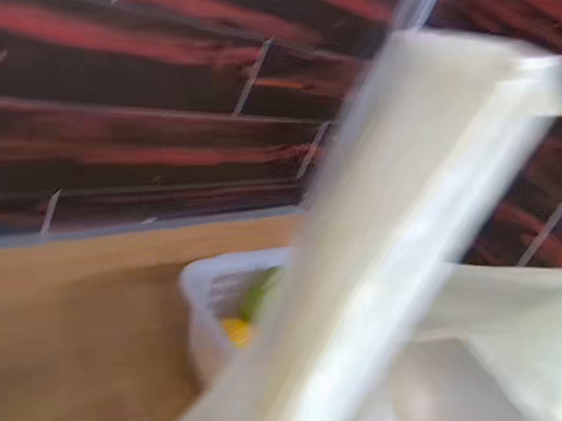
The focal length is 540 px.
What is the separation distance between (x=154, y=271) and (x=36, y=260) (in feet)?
0.439

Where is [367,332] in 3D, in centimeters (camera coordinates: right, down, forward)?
(2.3, 3.0, 14.4)

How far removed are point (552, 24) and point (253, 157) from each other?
463 mm

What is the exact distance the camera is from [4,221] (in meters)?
0.608

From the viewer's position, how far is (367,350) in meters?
0.145

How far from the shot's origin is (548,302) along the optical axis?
0.161m

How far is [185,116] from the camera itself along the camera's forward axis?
691 mm

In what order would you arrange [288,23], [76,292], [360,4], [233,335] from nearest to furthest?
[233,335] → [76,292] → [288,23] → [360,4]

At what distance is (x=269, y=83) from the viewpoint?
0.761 m

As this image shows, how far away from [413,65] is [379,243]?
0.163 ft

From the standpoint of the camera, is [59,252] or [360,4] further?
[360,4]

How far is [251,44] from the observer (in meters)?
0.690

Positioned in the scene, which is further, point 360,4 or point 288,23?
point 360,4

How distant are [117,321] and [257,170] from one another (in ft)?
1.211

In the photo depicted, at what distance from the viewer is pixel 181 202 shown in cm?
79.3

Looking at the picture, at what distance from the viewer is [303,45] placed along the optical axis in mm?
760

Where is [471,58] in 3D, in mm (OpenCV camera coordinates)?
(50, -37, 140)

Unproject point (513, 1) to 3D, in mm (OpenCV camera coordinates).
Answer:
(341, -287, 776)

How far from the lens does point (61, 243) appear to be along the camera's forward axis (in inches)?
24.82

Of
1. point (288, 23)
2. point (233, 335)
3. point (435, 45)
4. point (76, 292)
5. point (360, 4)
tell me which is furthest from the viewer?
point (360, 4)

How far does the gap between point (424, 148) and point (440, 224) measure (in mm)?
19

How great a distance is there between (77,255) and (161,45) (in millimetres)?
245
